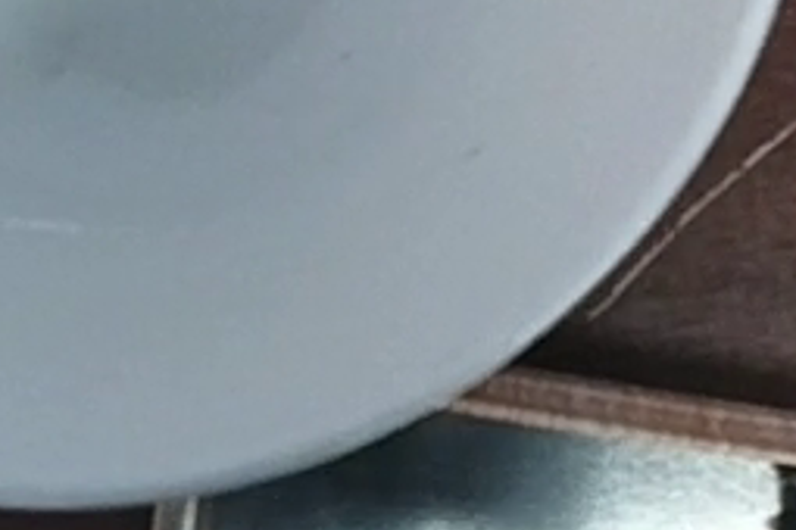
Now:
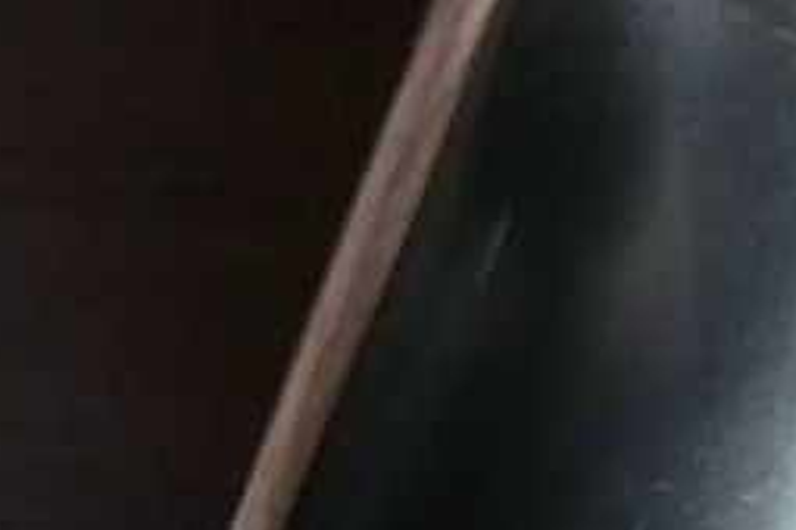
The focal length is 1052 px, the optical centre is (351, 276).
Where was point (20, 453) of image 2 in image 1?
out of view
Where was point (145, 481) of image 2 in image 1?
out of view
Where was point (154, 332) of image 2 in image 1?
out of view
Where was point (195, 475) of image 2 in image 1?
out of view
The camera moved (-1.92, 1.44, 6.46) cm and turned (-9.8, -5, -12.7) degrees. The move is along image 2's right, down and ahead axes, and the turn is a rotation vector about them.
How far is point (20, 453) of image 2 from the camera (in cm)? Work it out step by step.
Same point in image 1: out of view, so can't triangulate
Estimated depth ~ 9.3 cm
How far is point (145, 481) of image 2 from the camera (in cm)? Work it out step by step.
Same point in image 1: out of view, so can't triangulate
Estimated depth ~ 9.1 cm
